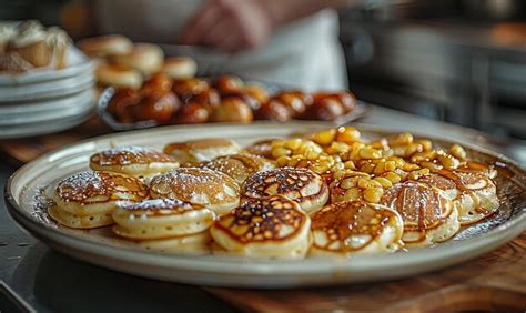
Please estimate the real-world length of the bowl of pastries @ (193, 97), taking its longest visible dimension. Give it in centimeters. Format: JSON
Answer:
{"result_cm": 27.8}
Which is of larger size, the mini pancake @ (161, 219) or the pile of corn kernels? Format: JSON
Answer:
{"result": "pile of corn kernels"}
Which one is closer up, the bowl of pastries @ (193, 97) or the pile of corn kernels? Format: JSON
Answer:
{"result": "pile of corn kernels"}
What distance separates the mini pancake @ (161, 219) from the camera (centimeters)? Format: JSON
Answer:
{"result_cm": 77.1}
